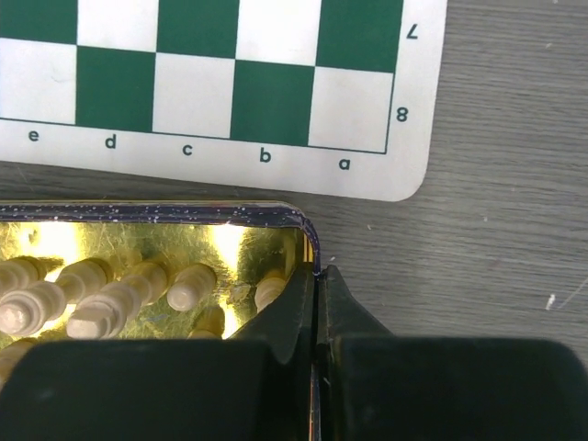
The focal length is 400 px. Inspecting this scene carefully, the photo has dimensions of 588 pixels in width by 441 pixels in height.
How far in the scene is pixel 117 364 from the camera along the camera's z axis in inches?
1.34

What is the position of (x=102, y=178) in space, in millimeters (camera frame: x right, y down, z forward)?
(-92, -20, 199)

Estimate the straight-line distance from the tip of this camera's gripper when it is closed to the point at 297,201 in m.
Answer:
0.052

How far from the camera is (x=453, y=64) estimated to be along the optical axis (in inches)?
7.02

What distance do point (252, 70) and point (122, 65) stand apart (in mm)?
61

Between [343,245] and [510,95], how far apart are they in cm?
10.5

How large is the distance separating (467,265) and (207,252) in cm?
12.6

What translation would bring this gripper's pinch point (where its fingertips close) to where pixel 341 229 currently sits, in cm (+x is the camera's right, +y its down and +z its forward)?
(1.5, -1.6, 4.3)

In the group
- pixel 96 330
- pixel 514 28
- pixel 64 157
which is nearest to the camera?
pixel 96 330

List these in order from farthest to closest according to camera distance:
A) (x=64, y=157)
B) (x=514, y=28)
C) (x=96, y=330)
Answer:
1. (x=64, y=157)
2. (x=514, y=28)
3. (x=96, y=330)

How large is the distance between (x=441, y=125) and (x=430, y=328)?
99mm

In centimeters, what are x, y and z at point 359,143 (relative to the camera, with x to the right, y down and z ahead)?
(3.1, -3.6, 18.6)

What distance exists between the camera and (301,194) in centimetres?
19.1

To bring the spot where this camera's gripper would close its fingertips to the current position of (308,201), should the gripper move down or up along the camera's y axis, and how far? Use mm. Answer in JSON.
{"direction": "up", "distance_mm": 29}

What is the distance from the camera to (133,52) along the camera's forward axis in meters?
0.190

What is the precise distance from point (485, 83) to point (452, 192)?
5.2cm

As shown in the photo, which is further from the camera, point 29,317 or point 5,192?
point 5,192

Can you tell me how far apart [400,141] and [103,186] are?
144mm

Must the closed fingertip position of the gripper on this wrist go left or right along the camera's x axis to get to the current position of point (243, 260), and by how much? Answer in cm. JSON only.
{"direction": "left", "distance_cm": 3.2}

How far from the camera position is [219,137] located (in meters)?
0.191

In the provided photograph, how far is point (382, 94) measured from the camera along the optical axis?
7.16 inches

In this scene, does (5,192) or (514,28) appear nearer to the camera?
(514,28)

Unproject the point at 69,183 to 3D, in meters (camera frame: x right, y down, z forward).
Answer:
(-0.108, -0.018, 0.200)

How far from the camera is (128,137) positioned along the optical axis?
195 mm

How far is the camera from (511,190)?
0.182 m

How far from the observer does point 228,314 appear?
0.195 m

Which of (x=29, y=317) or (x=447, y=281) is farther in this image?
(x=447, y=281)
